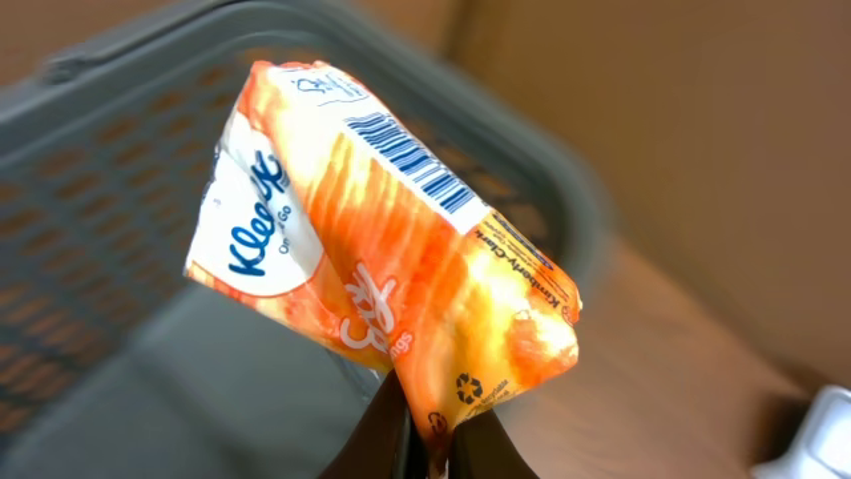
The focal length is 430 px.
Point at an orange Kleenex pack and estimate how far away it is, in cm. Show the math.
Pixel: (350, 240)
Opposite edges: (221, 140), (542, 380)
Size in pixels = sqrt((542 - 221)^2 + (380 - 140)^2) = 401 px
Physical size ≈ 7.4 cm
Depth = focal length * physical size / size in pixels = 430 * 7.4 / 401 = 7.9 cm
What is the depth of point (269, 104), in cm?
8.0
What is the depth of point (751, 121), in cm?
44.9
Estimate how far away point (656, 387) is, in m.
0.520
